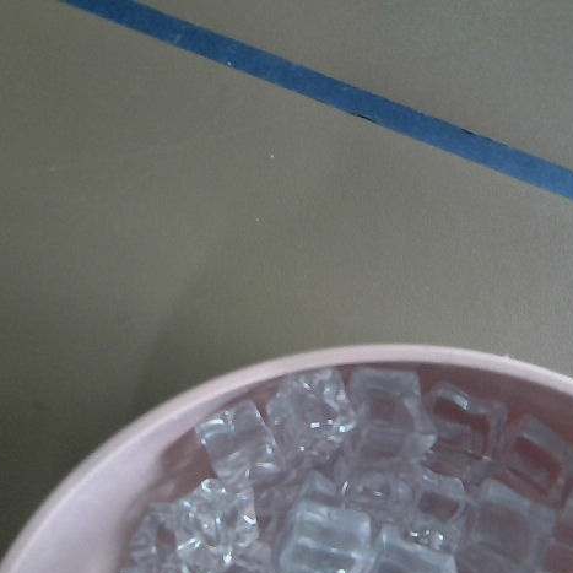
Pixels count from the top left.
Which way, left or right, is the wrong direction to pan the camera to centre the ice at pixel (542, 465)? left
If a pan meant to centre the ice went the right way but far too far, which edge of the view would the ice drift toward, left or right? left
